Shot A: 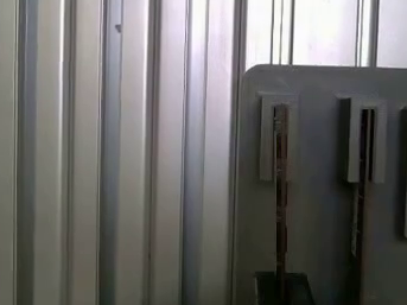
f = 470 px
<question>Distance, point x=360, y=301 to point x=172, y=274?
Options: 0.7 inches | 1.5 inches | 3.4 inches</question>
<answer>3.4 inches</answer>
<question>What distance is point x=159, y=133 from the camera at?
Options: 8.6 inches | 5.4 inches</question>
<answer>8.6 inches</answer>
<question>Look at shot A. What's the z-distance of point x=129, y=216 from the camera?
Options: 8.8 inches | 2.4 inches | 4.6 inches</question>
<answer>8.8 inches</answer>
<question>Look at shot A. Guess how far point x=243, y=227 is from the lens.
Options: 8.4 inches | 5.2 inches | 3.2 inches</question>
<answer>8.4 inches</answer>
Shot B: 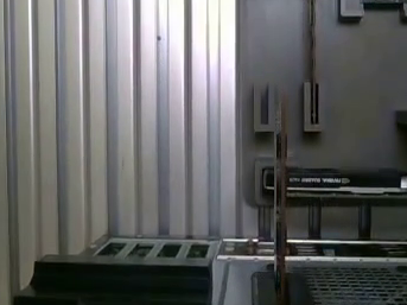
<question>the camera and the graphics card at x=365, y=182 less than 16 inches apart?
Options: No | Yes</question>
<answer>Yes</answer>
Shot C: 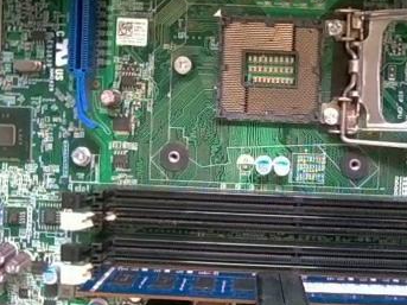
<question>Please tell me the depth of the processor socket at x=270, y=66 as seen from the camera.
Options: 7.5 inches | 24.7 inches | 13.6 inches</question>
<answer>7.5 inches</answer>
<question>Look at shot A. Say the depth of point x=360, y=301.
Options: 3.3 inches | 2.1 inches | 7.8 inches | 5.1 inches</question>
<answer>7.8 inches</answer>
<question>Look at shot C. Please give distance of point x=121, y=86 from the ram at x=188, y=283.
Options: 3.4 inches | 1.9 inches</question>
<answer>3.4 inches</answer>
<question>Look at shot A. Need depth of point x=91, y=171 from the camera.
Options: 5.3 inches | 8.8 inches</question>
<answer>8.8 inches</answer>
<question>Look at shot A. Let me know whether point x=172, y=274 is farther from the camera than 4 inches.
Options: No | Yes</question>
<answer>Yes</answer>
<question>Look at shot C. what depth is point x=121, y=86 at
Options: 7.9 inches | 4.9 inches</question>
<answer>7.9 inches</answer>
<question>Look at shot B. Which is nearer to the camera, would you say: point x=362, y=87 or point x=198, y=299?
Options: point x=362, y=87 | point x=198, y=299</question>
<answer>point x=198, y=299</answer>
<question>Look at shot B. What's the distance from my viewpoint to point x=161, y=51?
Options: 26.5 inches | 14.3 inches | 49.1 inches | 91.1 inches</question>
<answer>14.3 inches</answer>
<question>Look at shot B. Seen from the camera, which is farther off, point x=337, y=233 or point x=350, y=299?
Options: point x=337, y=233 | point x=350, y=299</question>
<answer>point x=337, y=233</answer>
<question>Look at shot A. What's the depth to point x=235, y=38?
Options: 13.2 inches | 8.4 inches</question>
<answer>8.4 inches</answer>
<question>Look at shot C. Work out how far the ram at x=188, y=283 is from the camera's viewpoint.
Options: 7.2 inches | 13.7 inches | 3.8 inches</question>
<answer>7.2 inches</answer>
